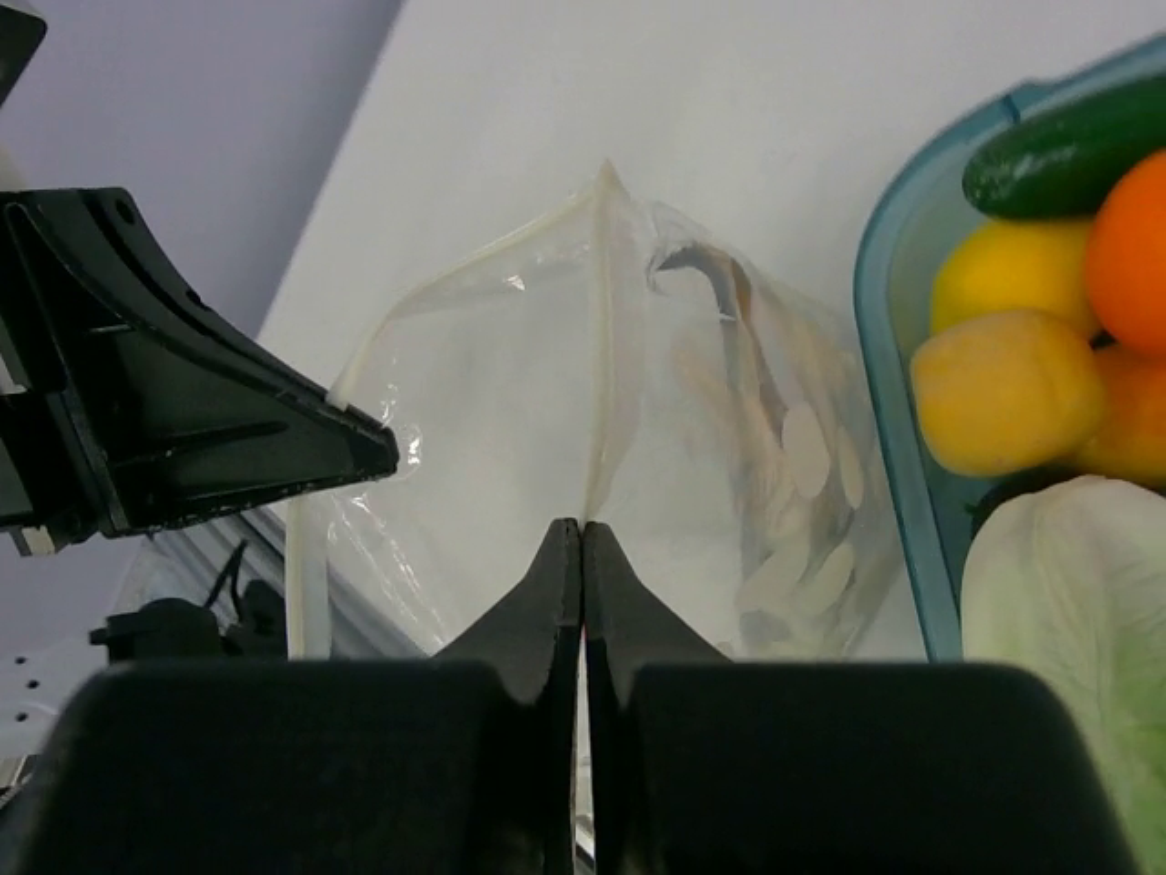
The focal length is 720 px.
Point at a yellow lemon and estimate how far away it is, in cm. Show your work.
Location: (1010, 391)
Edge pixels: (984, 315), (1029, 465)
Size in the image = sqrt((1029 - 984)^2 + (465 - 315)^2) = 157 px
Physical size: about 5.7 cm
Depth = focal length * physical size / size in the image = 720 * 5.7 / 157 = 26.1 cm
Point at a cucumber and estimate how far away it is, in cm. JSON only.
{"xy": [1053, 164], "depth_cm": 25.6}
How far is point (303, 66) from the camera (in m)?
0.680
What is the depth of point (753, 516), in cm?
22.9
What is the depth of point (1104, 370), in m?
0.269
